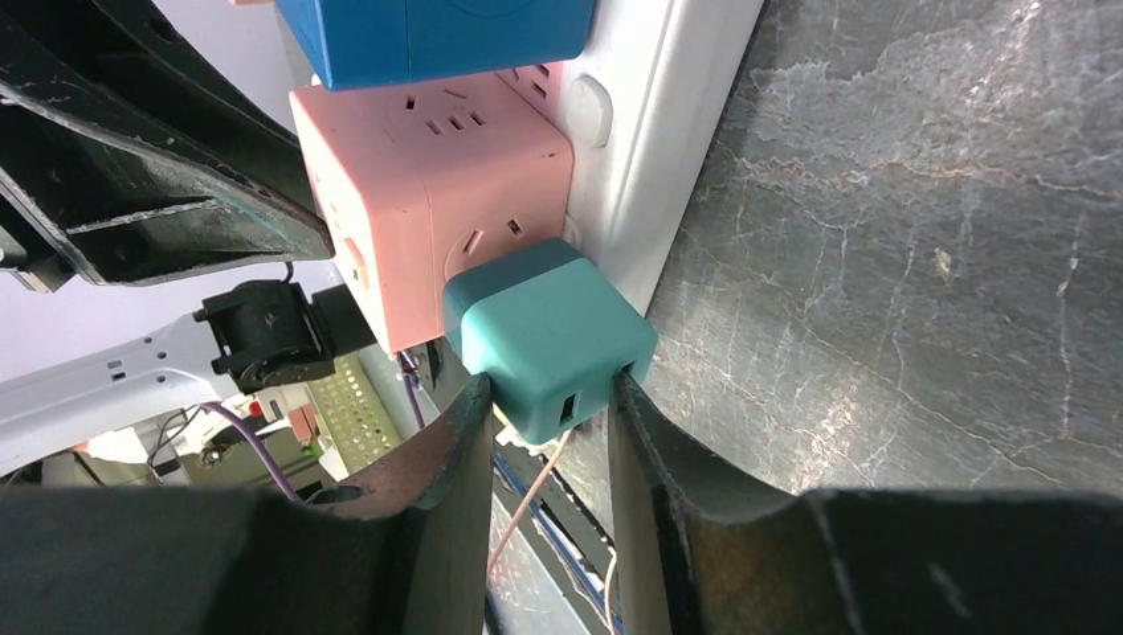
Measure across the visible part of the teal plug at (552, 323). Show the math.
True size ≈ 3.9 cm
Edges: (490, 375), (606, 280)
Size in pixels = √((606 - 490)² + (375 - 280)²) = 150 px
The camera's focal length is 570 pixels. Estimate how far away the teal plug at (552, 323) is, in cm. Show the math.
Depth = focal length · true size / size in pixels = 570 · 3.9 / 150 = 14.8 cm
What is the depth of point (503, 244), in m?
0.160
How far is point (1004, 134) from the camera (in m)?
0.098
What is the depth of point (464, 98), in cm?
15.8
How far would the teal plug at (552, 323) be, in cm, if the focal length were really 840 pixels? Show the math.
Depth = focal length · true size / size in pixels = 840 · 3.9 / 150 = 21.8 cm
